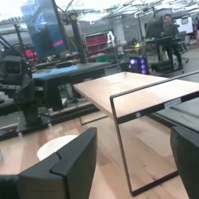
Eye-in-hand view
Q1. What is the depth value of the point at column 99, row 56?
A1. ~466.5 centimetres

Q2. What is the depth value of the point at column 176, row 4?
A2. ~456.5 centimetres

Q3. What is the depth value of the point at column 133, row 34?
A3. ~467.4 centimetres

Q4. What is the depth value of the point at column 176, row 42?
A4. ~412.9 centimetres

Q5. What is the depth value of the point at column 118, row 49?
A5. ~464.3 centimetres

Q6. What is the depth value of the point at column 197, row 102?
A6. ~263.2 centimetres

